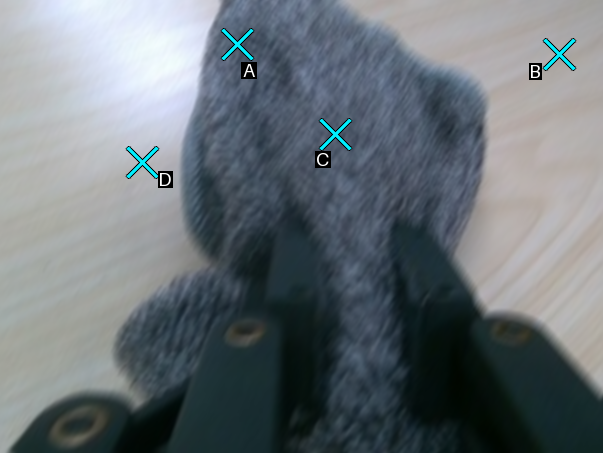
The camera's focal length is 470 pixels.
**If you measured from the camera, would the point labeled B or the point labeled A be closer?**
the point labeled A

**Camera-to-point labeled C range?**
96 mm

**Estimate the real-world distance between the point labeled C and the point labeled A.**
32 mm

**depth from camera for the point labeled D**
164 mm

